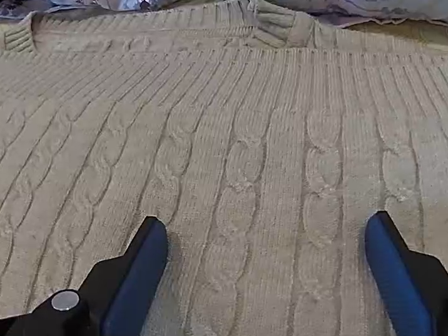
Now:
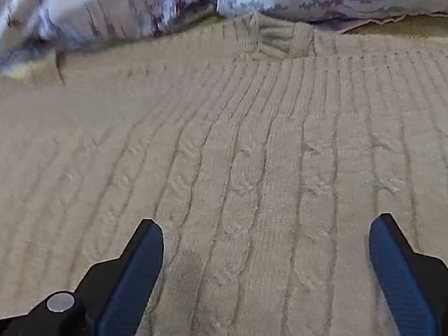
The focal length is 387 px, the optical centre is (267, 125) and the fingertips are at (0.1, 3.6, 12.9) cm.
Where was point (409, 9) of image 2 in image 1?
[411, 13]
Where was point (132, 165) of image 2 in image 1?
[111, 147]
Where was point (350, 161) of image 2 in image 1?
[357, 164]
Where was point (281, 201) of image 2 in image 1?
[282, 203]
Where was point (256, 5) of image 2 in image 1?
out of view
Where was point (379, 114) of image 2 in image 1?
[386, 117]
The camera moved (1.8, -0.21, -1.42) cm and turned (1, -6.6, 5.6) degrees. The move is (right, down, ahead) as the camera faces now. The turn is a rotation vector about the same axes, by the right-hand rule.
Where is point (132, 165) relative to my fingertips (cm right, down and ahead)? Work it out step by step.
Match in image 1: (111, 147)
Lens distortion: large, but it mostly cancels out here
Corrected for the turn = (111, 147) rotated by (-1, 6.6, -5.6) degrees = (164, 165)
Shift in x = 164 - 132 = 32 px
Pixels from centre = 164 - 267 = -103 px
Depth = (focal length · move right - pixels from centre · move ahead) / shift = (387 · 1.8 - (-103) · (-1.42)) / 32 = (696.6 - 146.26) / 32 = 550.34 / 32 = 17.2 cm
Right of the camera ≈ -6.3 cm
Down from the camera ≈ 1.9 cm
From the fingertips = (right, down, depth) - fingertips = (-6.3, 1.9, 17.2) - (0.1, 3.6, 12.9) = (-6.4, -1.7, 4.3) cm
If I closed now, would that point be between the fingertips? no
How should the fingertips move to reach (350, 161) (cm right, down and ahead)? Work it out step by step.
Match in image 1: (357, 164)
Lens distortion: small
Corrected for the turn = (357, 164) rotated by (-1, 6.6, -5.6) degrees = (410, 161)
Shift in x = 410 - 350 = 60 px
Pixels from centre = 410 - 267 = 143 px
Depth = (focal length · move right - pixels from centre · move ahead) / shift = (387 · 1.8 - 143 · (-1.42)) / 60 = (696.6 - (-203.06)) / 60 = 899.66 / 60 = 15.0 cm
Right of the camera = (x - centre x) · depth / focal length = (350 - 267) · 15.0 / 387 = 3.2 cm
Down from the camera = (y - centre y) · depth / focal length = (161 - 125) · 15.0 / 387 = 1.4 cm
From the fingertips = (right, down, depth) - fingertips = (3.2, 1.4, 15.0) - (0.1, 3.6, 12.9) = (3.1, -2.2, 2.1) cm
If I closed now, would that point be between the fingertips? no
